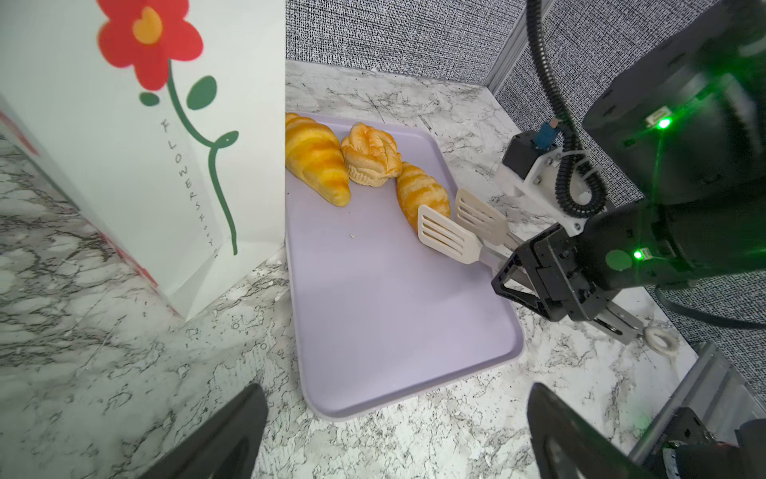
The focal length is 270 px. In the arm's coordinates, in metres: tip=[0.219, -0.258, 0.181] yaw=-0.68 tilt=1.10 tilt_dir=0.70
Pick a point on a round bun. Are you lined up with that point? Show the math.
Round bun: at (372, 156)
Where the gripper would land if lowered vertically: (320, 426)
Offset right in the image ≈ 0.020 m
Offset up in the image ≈ 0.285 m
Image right, in the arm's axes = (cos(yaw), sin(yaw)) = (cos(-0.68), sin(-0.68)) = (0.778, -0.629)
Image up, in the arm's axes = (-sin(yaw), cos(yaw)) = (0.629, 0.778)
Move = offset right × image right + offset up × image up = 0.020 × (0.778, -0.629) + 0.285 × (0.629, 0.778) = (0.195, 0.209) m
New position = tip + move = (0.219, -0.258) + (0.195, 0.209) = (0.414, -0.049) m
Distance to move = √(0.195² + 0.209²) = 0.286 m
Lined up (within 0.02 m)? 0.286 ≥ 0.02, so no
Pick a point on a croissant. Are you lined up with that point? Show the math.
Croissant: at (317, 160)
Where the gripper would land if lowered vertically: (320, 426)
Offset right in the image ≈ -0.048 m
Offset up in the image ≈ 0.252 m
Image right, in the arm's axes = (cos(yaw), sin(yaw)) = (cos(-0.68), sin(-0.68)) = (0.778, -0.629)
Image up, in the arm's axes = (-sin(yaw), cos(yaw)) = (0.629, 0.778)
Move = offset right × image right + offset up × image up = -0.048 × (0.778, -0.629) + 0.252 × (0.629, 0.778) = (0.121, 0.226) m
New position = tip + move = (0.219, -0.258) + (0.121, 0.226) = (0.340, -0.032) m
Distance to move = √(0.121² + 0.226²) = 0.256 m
Lined up (within 0.02 m)? 0.256 ≥ 0.02, so no
